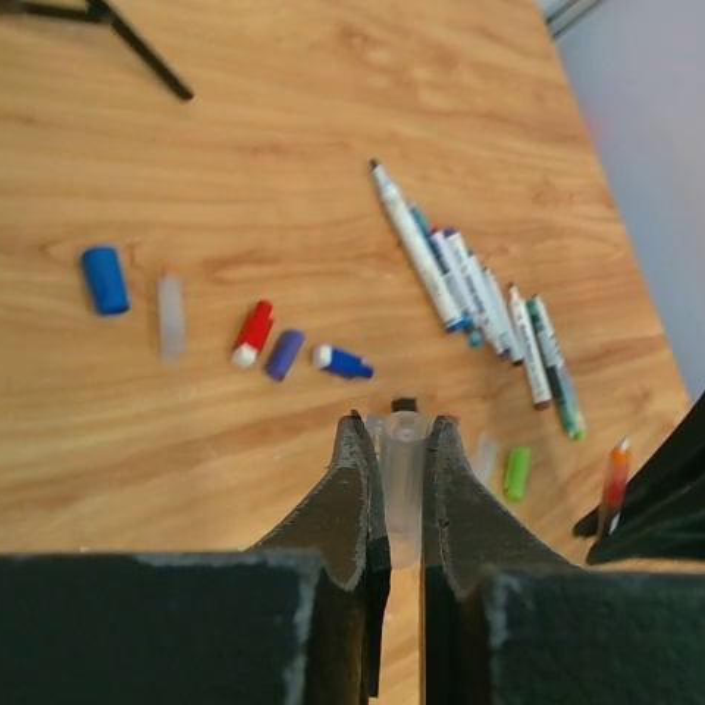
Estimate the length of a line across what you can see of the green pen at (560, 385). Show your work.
Physical span ≈ 12.6 cm
Endpoints: (531, 298), (578, 438)
Span in pixels = √((578 - 531)² + (438 - 298)²) = 148 px
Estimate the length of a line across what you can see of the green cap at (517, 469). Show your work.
Physical span ≈ 4.1 cm
Endpoints: (512, 500), (521, 446)
Span in pixels = √((521 - 512)² + (500 - 446)²) = 55 px
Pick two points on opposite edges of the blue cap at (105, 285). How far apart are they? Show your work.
Physical span ≈ 3.3 cm
Endpoints: (95, 248), (114, 314)
Span in pixels = √((114 - 95)² + (314 - 248)²) = 69 px
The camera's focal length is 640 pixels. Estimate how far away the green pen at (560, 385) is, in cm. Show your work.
Depth = focal length × physical span / span in pixels = 640 × 12.6 / 148 = 54.5 cm
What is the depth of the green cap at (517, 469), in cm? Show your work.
Depth = focal length × physical span / span in pixels = 640 × 4.1 / 55 = 47.7 cm
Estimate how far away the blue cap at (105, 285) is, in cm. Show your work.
Depth = focal length × physical span / span in pixels = 640 × 3.3 / 69 = 30.6 cm
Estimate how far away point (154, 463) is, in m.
0.30
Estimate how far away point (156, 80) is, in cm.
36.3
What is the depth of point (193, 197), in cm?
35.7
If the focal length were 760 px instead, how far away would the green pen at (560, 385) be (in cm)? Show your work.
Depth = focal length × physical span / span in pixels = 760 × 12.6 / 148 = 64.7 cm
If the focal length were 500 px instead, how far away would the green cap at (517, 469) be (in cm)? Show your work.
Depth = focal length × physical span / span in pixels = 500 × 4.1 / 55 = 37.3 cm
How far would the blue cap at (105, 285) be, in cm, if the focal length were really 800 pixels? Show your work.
Depth = focal length × physical span / span in pixels = 800 × 3.3 / 69 = 38.3 cm
